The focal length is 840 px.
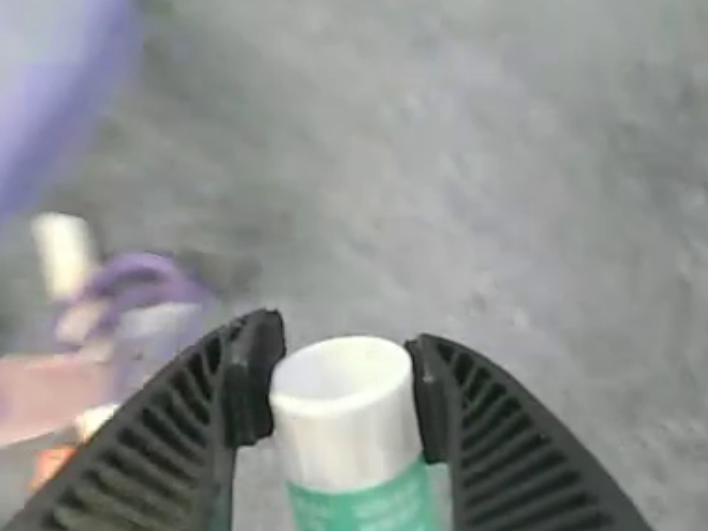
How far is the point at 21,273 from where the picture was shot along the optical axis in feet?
0.891

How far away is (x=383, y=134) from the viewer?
274 mm

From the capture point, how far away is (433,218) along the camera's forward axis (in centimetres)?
27.4

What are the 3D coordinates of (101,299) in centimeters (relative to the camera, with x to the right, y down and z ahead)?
(-8.0, 1.1, 27.2)

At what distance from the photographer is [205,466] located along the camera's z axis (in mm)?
100

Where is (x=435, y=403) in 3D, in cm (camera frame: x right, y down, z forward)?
(1.1, 1.9, 11.8)

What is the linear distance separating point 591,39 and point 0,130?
0.640 ft

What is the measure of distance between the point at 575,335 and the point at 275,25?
14.2 centimetres

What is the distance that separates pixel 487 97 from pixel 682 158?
6.9 cm

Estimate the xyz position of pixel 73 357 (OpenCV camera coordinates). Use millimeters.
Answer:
(-88, 29, 272)

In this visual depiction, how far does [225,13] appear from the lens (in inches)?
10.75

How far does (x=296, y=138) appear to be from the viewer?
273mm

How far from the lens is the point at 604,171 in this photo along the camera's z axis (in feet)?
0.903

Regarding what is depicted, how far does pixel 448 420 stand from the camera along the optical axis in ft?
0.376

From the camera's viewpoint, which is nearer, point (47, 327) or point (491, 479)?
point (491, 479)

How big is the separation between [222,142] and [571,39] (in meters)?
0.122

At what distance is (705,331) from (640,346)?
0.075 feet

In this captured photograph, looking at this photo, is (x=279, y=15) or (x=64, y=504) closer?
(x=64, y=504)

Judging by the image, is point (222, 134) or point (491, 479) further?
point (222, 134)

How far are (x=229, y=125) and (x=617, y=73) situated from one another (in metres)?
0.131

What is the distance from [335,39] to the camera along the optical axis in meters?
0.274
